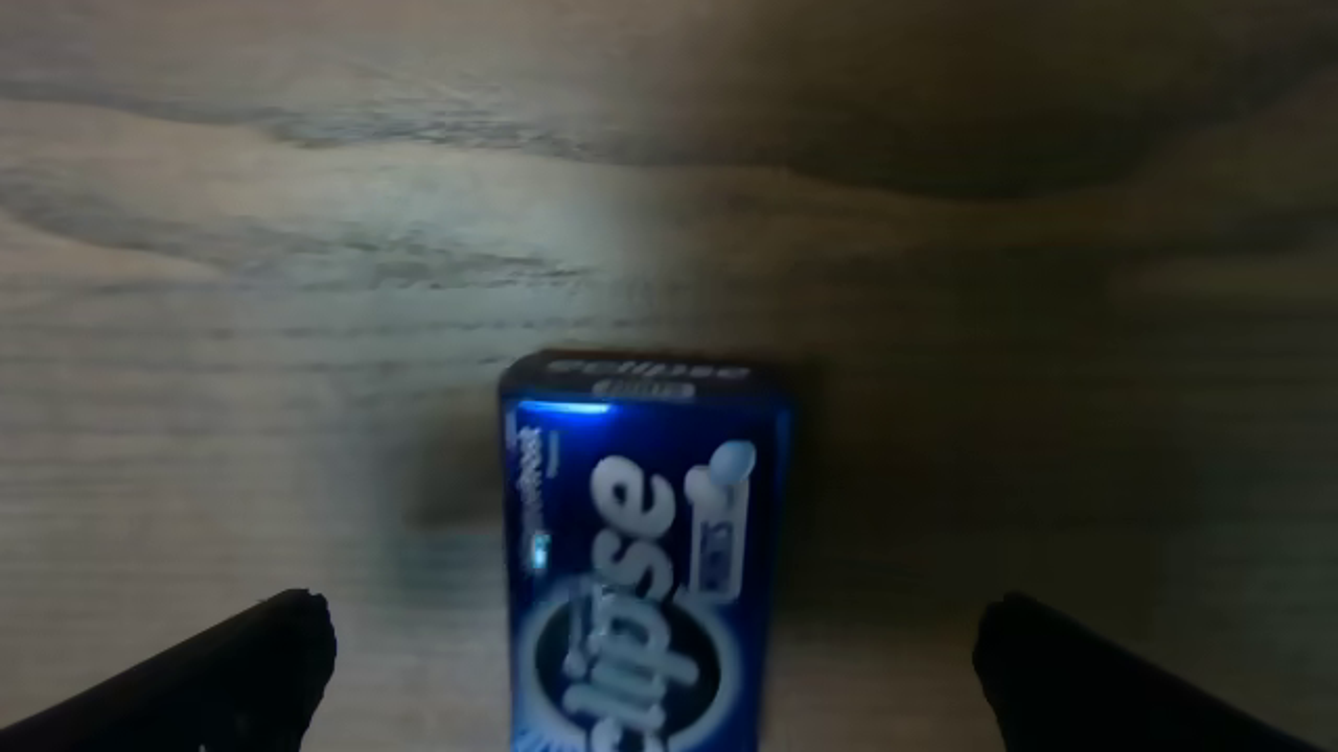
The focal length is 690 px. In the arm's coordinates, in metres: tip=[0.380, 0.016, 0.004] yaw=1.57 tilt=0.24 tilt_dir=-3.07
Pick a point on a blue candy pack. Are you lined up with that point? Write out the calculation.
Blue candy pack: at (642, 531)
Spot straight below the gripper: (667, 592)
Gap right in the picture ~ -0.004 m
Gap up in the picture ~ 0.011 m
Picture right, in the arm's axes = (cos(yaw), sin(yaw)) = (cos(1.57), sin(1.57)) = (0.001, 1.000)
Picture up, in the arm's axes = (-sin(yaw), cos(yaw)) = (-1.000, 0.001)
Move = gap right * picture right + gap up * picture up = -0.004 * (0.001, 1.000) + 0.011 * (-1.000, 0.001) = (-0.011, -0.004) m
New position = tip + move = (0.380, 0.016) + (-0.011, -0.004) = (0.369, 0.012) m
Length of the move = sqrt((-0.011)**2 + (-0.004)**2) = 0.012 m
Lined up (within 0.02 m)? 0.012 < 0.02, so yes
